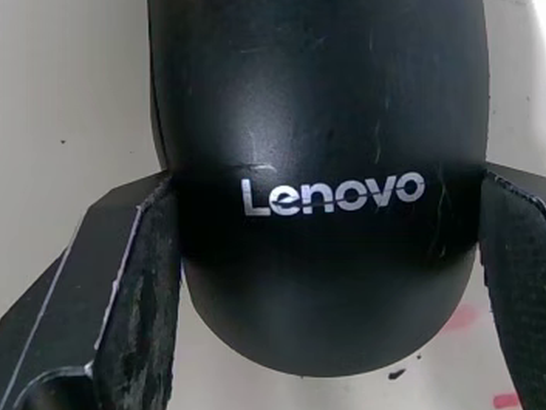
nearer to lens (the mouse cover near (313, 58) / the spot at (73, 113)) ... The mouse cover near (313, 58)
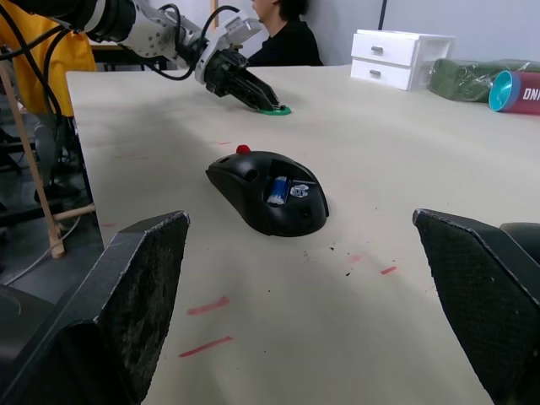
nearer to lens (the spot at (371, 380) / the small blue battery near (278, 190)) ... The spot at (371, 380)
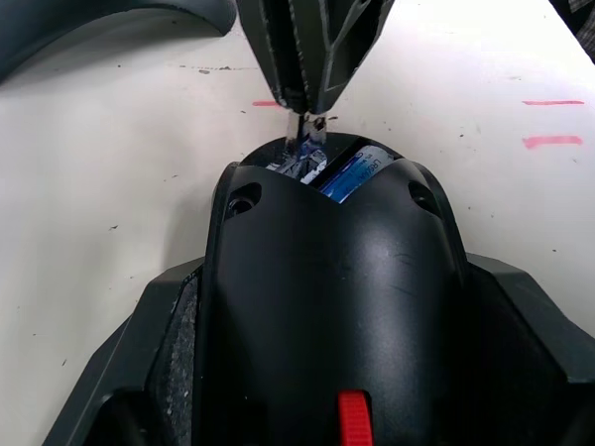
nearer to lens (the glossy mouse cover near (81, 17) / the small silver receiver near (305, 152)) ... The small silver receiver
